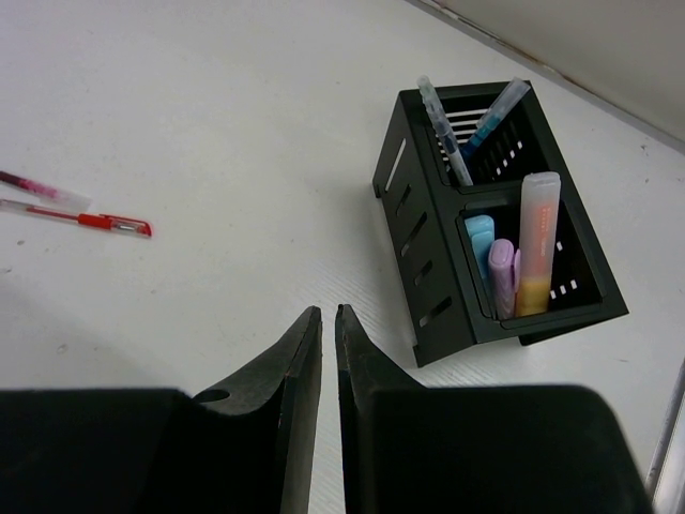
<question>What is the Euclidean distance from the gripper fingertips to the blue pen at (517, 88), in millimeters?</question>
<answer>253</answer>
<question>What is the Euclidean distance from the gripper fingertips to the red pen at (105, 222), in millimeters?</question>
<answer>318</answer>
